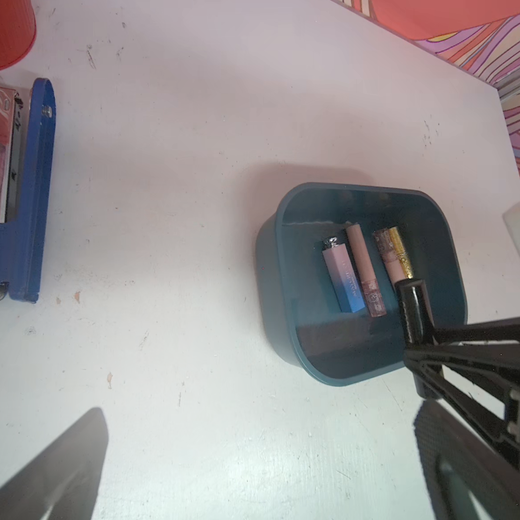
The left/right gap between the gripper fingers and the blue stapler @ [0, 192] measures 164 mm left.
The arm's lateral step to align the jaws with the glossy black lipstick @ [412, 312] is 117 mm right.
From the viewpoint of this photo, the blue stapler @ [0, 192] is 196 mm away.
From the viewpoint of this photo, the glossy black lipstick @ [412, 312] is 214 mm away.
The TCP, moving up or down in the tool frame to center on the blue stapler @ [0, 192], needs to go 35 mm up.
